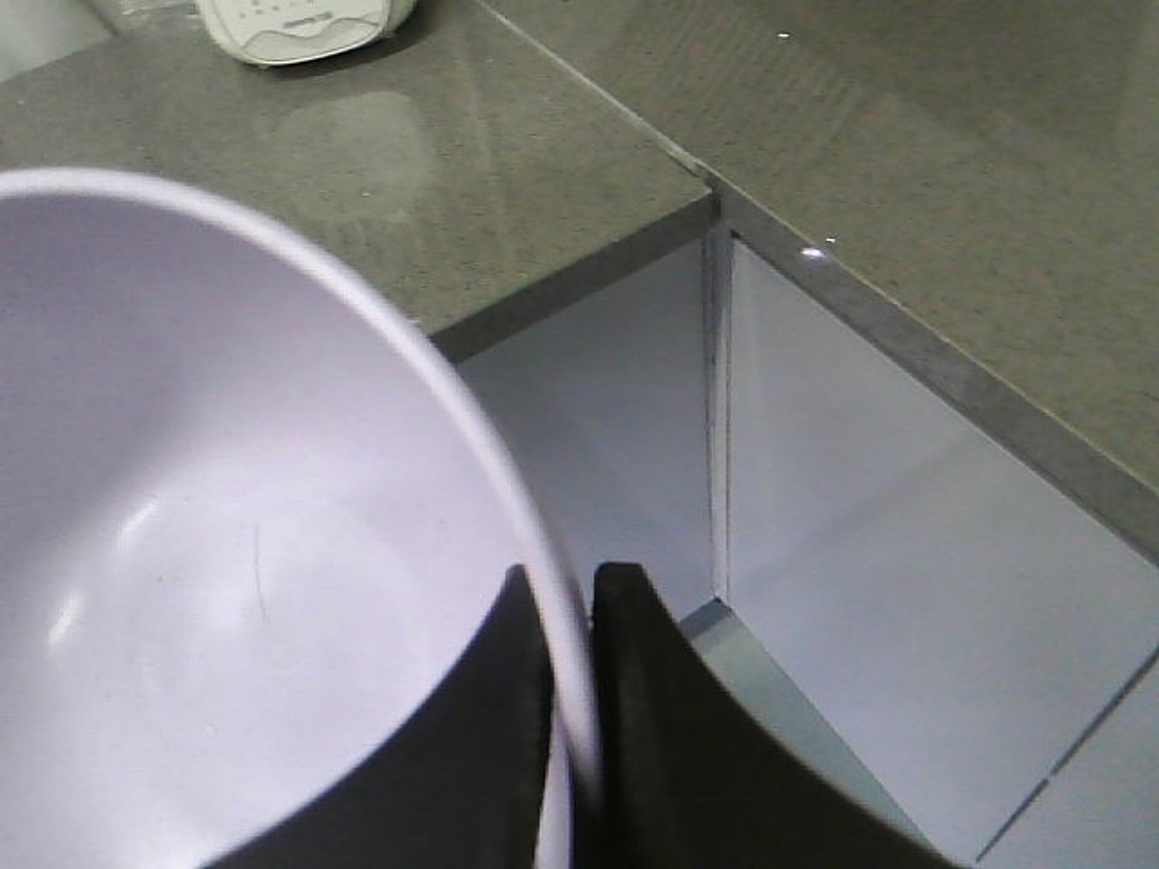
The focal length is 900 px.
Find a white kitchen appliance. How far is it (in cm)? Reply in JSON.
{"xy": [259, 31], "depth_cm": 79.7}
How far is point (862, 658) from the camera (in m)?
0.84
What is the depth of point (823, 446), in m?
0.71
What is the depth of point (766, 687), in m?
1.24
